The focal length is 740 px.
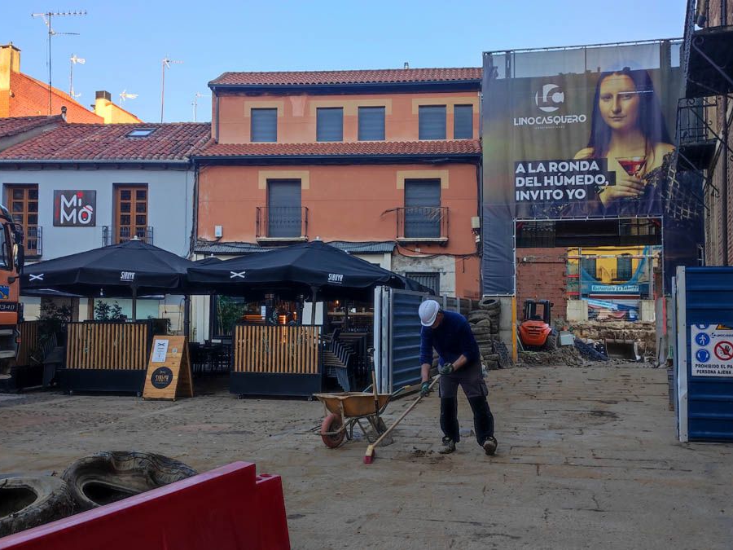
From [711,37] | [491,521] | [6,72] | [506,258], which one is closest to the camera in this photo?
[491,521]

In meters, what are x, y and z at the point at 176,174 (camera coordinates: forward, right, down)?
(23.83, -6.11, -3.22)

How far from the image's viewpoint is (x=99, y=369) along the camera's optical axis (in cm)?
1353

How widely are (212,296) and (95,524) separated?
51.5ft

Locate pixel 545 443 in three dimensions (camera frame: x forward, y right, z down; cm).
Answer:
(825, 202, 190)

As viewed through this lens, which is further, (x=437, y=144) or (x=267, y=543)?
(x=437, y=144)

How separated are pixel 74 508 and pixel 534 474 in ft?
13.8

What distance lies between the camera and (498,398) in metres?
12.8

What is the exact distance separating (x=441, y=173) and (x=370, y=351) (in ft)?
35.0

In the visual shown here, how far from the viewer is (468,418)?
10332mm

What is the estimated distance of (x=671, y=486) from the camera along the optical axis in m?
6.24

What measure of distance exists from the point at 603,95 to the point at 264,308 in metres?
12.0

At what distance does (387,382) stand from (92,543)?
10.3m

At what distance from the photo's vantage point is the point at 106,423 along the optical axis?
10.1 meters

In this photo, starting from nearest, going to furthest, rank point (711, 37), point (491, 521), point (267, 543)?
point (267, 543), point (491, 521), point (711, 37)

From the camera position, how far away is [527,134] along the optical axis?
2197 centimetres

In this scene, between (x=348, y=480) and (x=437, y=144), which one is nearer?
(x=348, y=480)

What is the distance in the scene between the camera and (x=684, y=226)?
68.5ft

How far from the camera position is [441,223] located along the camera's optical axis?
75.7ft

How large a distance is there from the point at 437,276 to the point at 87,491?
62.7 feet

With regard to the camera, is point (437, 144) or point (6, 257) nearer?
point (6, 257)

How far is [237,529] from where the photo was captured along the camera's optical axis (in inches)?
149

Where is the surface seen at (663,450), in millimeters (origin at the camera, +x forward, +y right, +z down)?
(7828, 3191, 1882)
